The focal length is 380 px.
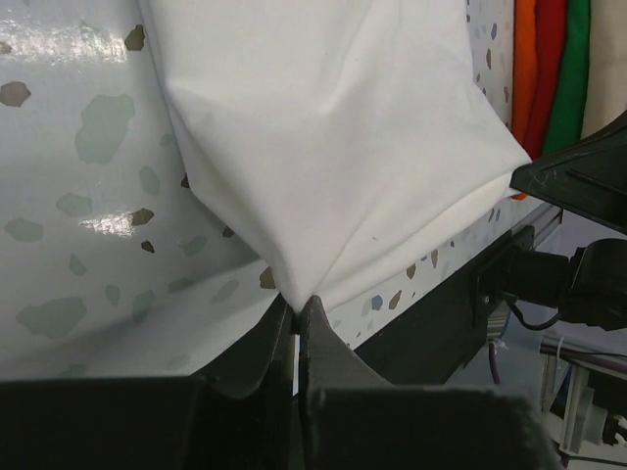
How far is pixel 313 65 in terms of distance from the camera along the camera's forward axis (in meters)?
0.174

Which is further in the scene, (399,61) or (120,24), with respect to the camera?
(399,61)

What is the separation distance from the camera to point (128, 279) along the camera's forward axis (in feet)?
0.484

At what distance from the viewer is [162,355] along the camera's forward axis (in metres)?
0.163

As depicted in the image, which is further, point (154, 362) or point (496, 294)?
point (496, 294)

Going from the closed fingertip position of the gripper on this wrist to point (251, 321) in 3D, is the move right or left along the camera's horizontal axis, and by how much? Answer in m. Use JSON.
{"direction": "left", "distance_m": 0.027}

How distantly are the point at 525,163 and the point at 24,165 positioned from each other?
0.276 meters

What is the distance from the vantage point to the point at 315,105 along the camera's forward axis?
17.3 centimetres

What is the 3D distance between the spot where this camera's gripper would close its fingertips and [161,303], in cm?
5.9

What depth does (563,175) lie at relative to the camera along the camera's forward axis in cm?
25.6

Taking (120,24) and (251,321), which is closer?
(120,24)

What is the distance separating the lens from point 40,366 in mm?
130

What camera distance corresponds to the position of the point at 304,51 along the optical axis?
171mm

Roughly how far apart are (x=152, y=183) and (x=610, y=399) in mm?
1457

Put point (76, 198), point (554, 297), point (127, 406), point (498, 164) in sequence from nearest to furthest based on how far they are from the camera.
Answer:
point (127, 406) → point (76, 198) → point (498, 164) → point (554, 297)

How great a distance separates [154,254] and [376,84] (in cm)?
13.6

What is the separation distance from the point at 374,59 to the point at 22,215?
17.1 centimetres

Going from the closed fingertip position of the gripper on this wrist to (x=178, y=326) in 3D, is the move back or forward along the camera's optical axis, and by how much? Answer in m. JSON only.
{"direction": "forward", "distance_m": 0.018}

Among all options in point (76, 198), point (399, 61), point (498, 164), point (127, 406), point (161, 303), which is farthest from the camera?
point (498, 164)

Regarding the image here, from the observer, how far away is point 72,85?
12.3cm

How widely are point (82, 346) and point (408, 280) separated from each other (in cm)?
23.6

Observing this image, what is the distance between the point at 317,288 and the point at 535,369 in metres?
0.747

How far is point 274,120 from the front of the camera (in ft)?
0.512

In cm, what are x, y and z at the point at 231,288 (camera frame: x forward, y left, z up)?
(18.4, 4.2, -2.4)

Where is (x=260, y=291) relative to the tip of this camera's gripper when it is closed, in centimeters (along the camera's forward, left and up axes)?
(5.0, 2.3, -0.3)

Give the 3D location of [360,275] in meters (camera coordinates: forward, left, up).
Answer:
(0.167, -0.018, -0.016)

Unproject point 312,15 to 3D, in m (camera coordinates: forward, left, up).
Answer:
(0.173, 0.004, 0.102)
